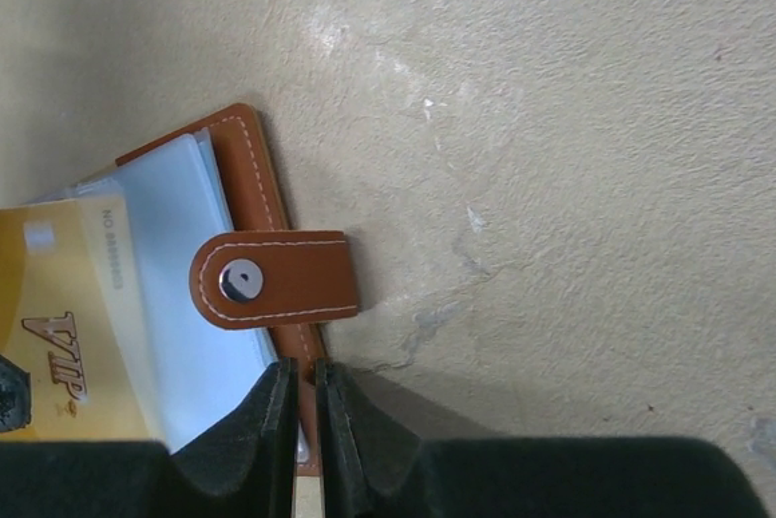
Q1. To bring the gold card @ (43,260) into line with the stationary gripper, toward which side of the picture should it be moved?
A1. right

Q2. As the image shows it, is the gold card @ (43,260) left or right of the card holder @ (303,296)?
A2. left

